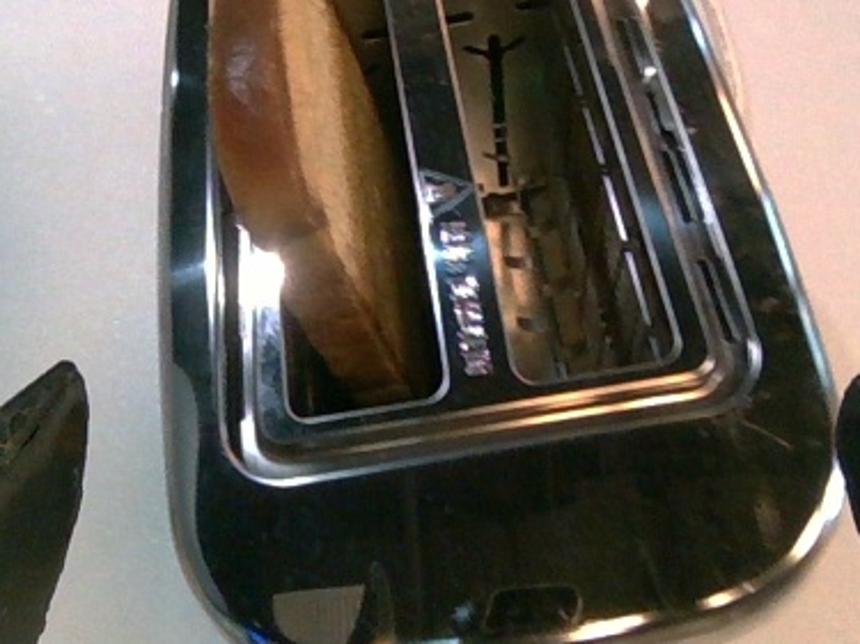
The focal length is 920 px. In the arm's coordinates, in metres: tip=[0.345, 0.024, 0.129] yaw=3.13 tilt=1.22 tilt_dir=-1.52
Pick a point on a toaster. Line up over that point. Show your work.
Toaster: pixel (606, 482)
Where the gripper would land: (501, 633)
Error right in the picture ≈ 0.024 m
Error up in the picture ≈ 0.027 m
Picture right, in the arm's axes = (cos(yaw), sin(yaw)) = (cos(3.13), sin(3.13)) = (-1.000, 0.012)
Picture up, in the arm's axes = (-sin(yaw), cos(yaw)) = (-0.012, -1.000)
Move = error right * picture right + error up * picture up = 0.024 * (-1.000, 0.012) + 0.027 * (-0.012, -1.000) = (-0.024, -0.027) m
New position = tip + move = (0.345, 0.024) + (-0.024, -0.027) = (0.321, -0.003) m
Distance to move = sqrt((-0.024)^2 + (-0.027)^2) = 0.036 m
Already lined up (within 0.02 m)? 0.036 >= 0.02, so no
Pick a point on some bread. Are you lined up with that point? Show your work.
Bread: pixel (310, 175)
Where the gripper would land: (501, 633)
Error right in the picture ≈ -0.034 m
Error up in the picture ≈ 0.088 m
Picture right, in the arm's axes = (cos(yaw), sin(yaw)) = (cos(3.13), sin(3.13)) = (-1.000, 0.012)
Picture up, in the arm's axes = (-sin(yaw), cos(yaw)) = (-0.012, -1.000)
Move = error right * picture right + error up * picture up = -0.034 * (-1.000, 0.012) + 0.088 * (-0.012, -1.000) = (0.033, -0.088) m
New position = tip + move = (0.345, 0.024) + (0.033, -0.088) = (0.378, -0.064) m
Distance to move = sqrt(0.033^2 + (-0.088)^2) = 0.094 m
Lined up (within 0.02 m)? 0.094 >= 0.02, so no
